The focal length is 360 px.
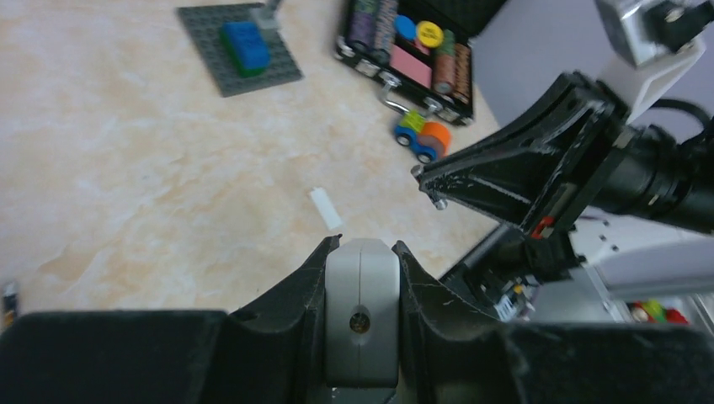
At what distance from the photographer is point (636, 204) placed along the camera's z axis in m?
0.236

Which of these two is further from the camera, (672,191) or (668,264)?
(668,264)

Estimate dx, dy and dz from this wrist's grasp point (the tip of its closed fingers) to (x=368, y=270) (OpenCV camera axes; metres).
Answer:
(0.001, -0.001, -0.051)

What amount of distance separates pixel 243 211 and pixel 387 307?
1.217ft

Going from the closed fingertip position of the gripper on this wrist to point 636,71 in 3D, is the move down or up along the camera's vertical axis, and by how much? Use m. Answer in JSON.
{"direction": "up", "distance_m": 0.093}

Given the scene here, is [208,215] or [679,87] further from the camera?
[679,87]

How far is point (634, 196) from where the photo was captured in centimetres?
23.3

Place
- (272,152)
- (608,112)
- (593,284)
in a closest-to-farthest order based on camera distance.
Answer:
1. (608,112)
2. (272,152)
3. (593,284)

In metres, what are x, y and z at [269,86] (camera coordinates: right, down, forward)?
(-0.131, -0.162, 0.507)

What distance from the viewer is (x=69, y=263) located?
13.03 inches

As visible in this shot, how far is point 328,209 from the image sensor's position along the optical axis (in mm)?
501

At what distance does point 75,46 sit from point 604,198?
1.701 feet

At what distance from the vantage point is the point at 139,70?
41.7 centimetres

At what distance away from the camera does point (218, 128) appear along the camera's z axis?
449 mm

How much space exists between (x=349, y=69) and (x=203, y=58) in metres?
0.235

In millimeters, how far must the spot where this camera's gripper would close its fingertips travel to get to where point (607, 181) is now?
177

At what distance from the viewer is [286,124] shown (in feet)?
1.658

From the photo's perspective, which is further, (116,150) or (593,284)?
(593,284)

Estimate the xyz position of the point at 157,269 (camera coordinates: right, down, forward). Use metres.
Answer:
(-0.210, 0.069, 0.367)

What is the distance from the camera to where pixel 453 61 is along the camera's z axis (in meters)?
0.703

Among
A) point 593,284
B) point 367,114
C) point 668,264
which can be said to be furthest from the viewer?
point 593,284

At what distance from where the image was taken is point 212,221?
412 mm

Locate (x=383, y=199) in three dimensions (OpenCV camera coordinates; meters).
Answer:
(0.031, -0.003, 0.561)

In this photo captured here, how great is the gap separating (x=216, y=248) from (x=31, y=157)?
0.188m

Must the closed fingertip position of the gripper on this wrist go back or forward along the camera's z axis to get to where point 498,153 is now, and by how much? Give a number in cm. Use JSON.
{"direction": "forward", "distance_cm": 9.3}

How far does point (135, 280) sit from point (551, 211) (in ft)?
1.228

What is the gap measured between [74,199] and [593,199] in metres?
0.444
